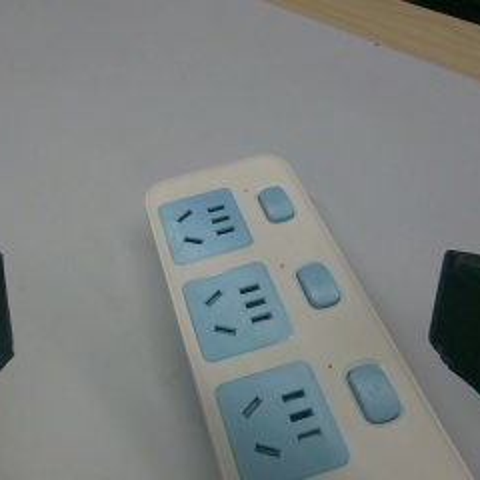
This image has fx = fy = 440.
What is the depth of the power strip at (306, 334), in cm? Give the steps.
Actual span ≈ 7.0 cm
Edges: (199, 397), (367, 299)
Span in the image = √((367 − 199)² + (397 − 299)²) = 194 px
Distance from the camera = focal length × actual span ÷ span in the image = 440 × 7.0 ÷ 194 = 15.9 cm
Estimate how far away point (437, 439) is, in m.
0.130
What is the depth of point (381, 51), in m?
0.289
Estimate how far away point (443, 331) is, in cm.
8.9
